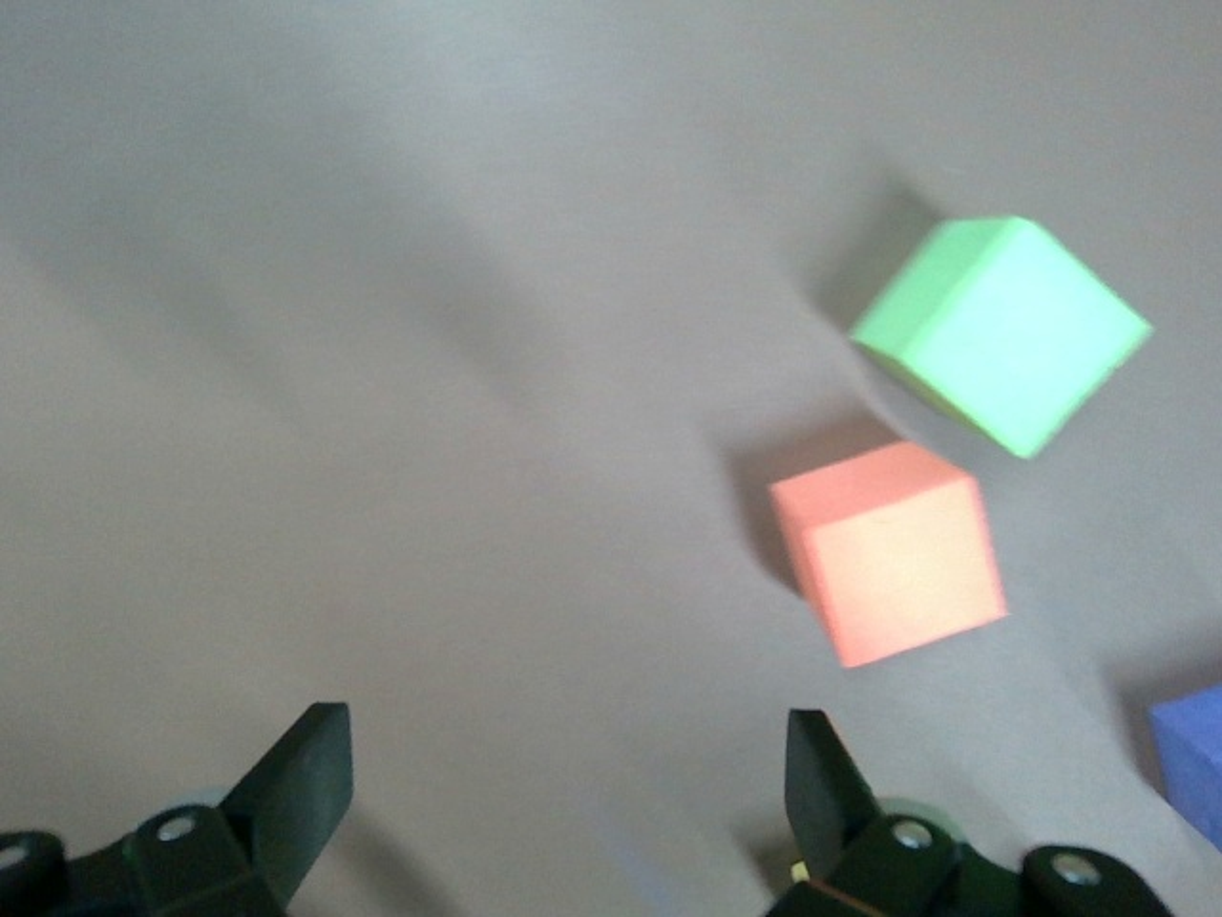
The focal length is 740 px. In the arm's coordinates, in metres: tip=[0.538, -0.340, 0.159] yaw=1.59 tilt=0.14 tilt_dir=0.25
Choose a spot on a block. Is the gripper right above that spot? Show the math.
Block: pixel (995, 323)
Where the gripper would land: (581, 526)
Error right in the image ≈ 0.144 m
Error up in the image ≈ 0.086 m
Image right, in the arm's axes = (cos(yaw), sin(yaw)) = (cos(1.59), sin(1.59)) = (-0.019, 1.000)
Image up, in the arm's axes = (-sin(yaw), cos(yaw)) = (-1.000, -0.019)
Move = error right × image right + error up × image up = 0.144 × (-0.019, 1.000) + 0.086 × (-1.000, -0.019) = (-0.089, 0.142) m
Target = tip + move = (0.538, -0.340) + (-0.089, 0.142) = (0.449, -0.198) m
Distance to move = √((-0.089)² + 0.142²) = 0.168 m
Lined up (within 0.02 m)? 0.168 ≥ 0.02, so no
